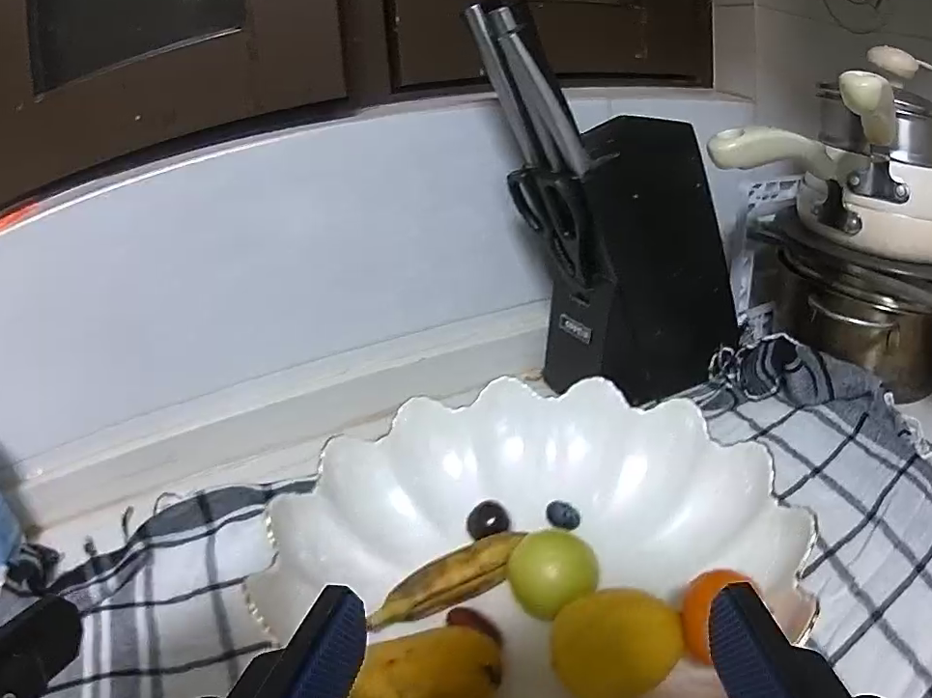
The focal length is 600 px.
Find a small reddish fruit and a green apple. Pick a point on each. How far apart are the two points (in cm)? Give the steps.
Small reddish fruit: pixel (470, 620), depth ~ 29.5 cm
Green apple: pixel (552, 562), depth ~ 29.5 cm
Offset across the image ~ 5.2 cm
Depth offset = 29.5 - 29.5 = 0.0 cm
Straight-line distance = sqrt(offset across the image**2 + depth offset**2) = sqrt(5.2**2 + 0.0**2) = 5.2 cm
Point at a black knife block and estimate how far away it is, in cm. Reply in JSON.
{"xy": [644, 253], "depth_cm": 42.0}
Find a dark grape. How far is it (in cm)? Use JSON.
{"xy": [487, 518], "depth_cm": 35.5}
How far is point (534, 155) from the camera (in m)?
0.413
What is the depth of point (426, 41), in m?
0.432
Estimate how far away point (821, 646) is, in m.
0.290
